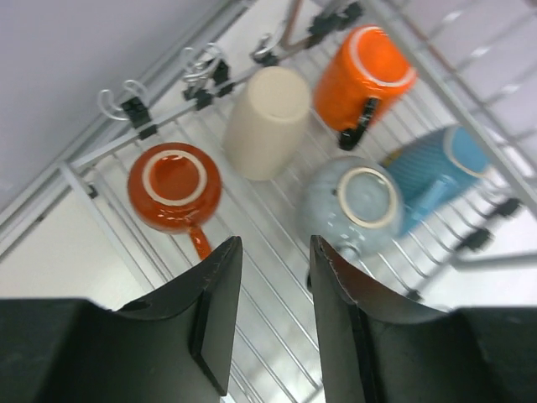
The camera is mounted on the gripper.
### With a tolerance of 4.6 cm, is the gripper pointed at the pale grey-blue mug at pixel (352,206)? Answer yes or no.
No.

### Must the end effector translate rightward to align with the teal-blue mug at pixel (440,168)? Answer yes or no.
Yes.

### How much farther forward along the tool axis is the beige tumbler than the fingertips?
13.3 cm.

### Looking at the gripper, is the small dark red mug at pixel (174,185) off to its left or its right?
Left.

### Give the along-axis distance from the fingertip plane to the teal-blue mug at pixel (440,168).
13.0 cm.

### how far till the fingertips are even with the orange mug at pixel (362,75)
21.3 cm.

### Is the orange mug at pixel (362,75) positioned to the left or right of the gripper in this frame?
Right.

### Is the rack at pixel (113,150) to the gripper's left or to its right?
Left.

